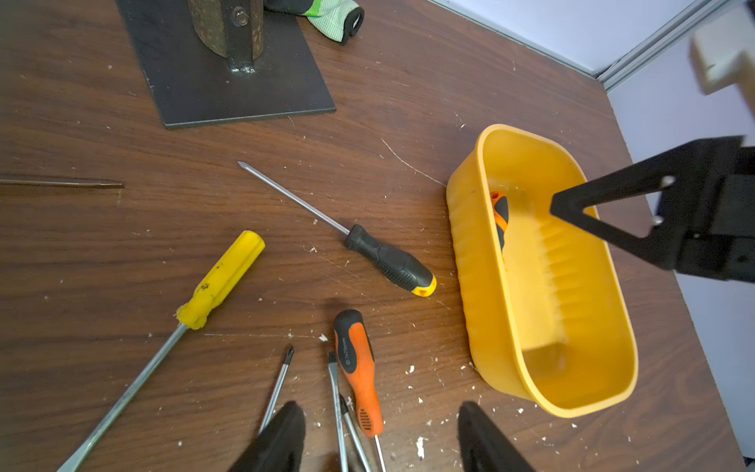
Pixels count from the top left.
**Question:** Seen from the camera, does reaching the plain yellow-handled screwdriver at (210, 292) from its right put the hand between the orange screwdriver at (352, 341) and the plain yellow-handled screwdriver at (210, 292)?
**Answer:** Yes.

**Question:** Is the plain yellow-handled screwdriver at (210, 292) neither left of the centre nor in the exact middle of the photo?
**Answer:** No.

